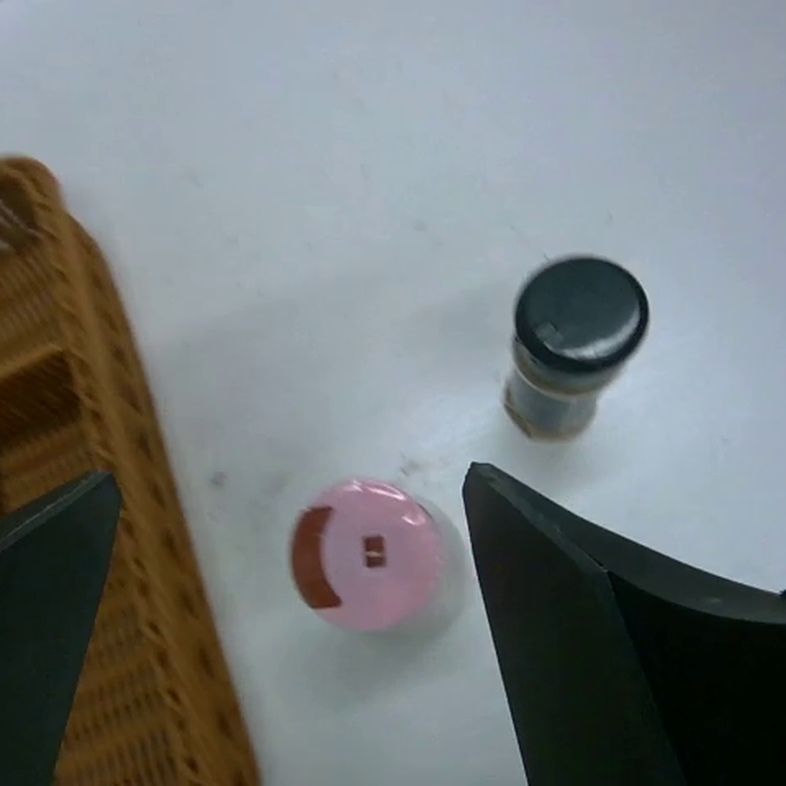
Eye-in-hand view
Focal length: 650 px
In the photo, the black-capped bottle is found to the right of the gripper.
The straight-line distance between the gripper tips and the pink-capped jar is 6.1 cm.
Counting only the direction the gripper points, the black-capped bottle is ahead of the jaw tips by 6.0 cm.
